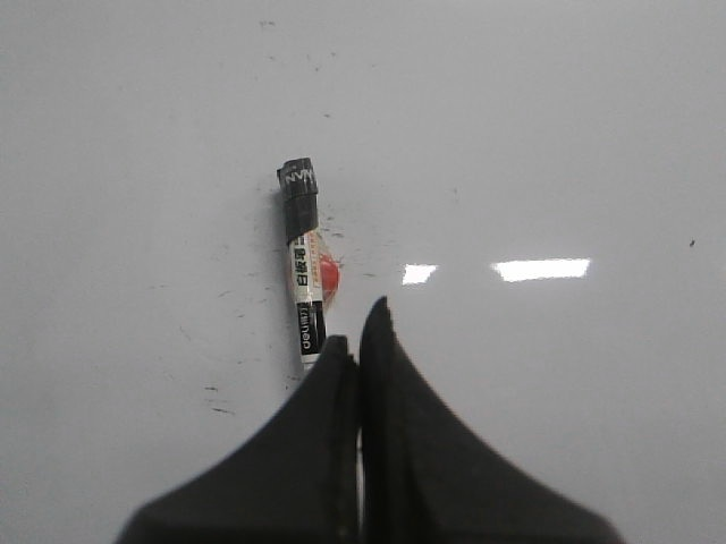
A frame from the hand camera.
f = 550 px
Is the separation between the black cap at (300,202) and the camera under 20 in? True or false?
True.

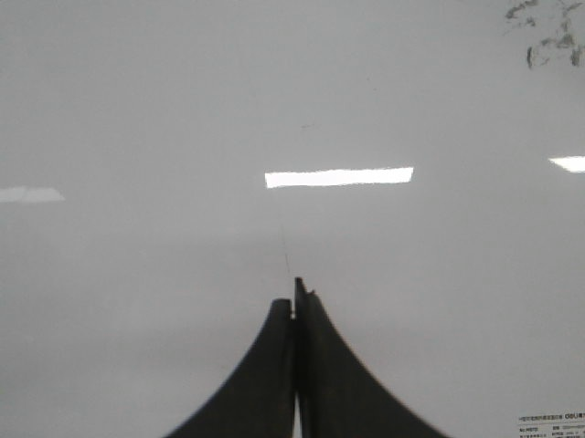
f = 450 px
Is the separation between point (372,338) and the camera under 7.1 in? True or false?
False.

